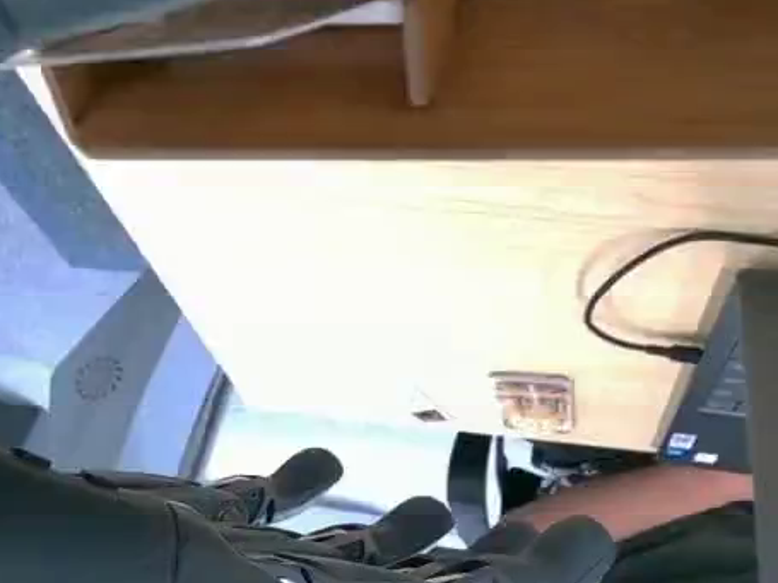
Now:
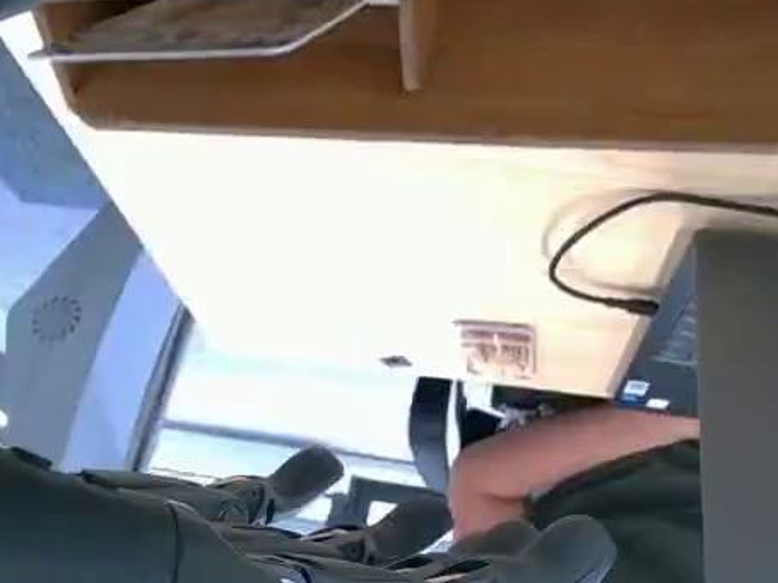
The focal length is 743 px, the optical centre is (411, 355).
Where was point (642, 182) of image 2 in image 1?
[681, 220]
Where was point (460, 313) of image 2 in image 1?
[495, 365]
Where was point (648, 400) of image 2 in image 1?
[696, 455]
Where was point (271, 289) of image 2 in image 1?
[301, 342]
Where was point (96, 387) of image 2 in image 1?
[135, 445]
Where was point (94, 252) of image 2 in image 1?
[136, 314]
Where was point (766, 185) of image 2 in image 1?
out of view
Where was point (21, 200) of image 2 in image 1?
[69, 265]
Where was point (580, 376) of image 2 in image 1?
[623, 430]
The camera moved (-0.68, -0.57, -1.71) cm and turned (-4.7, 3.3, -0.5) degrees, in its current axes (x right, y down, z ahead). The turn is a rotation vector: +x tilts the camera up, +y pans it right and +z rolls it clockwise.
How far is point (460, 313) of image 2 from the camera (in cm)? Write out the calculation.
Same point in image 1: (495, 365)
Lens distortion: small
Without the rotation = (495, 365) rotated by (4.7, -3.3, 0.5) degrees = (452, 305)
Shift in x = 452 − 460 = -8 px, too small to triangulate
Depth ≈ 55.0 cm
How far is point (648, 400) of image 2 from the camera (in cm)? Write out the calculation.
Same point in image 1: (696, 455)
Lens distortion: small
Without the rotation = (696, 455) rotated by (4.7, -3.3, 0.5) degrees = (645, 394)
Shift in y = 394 − 400 = -6 px, too small to triangulate
Depth ≈ 60.2 cm
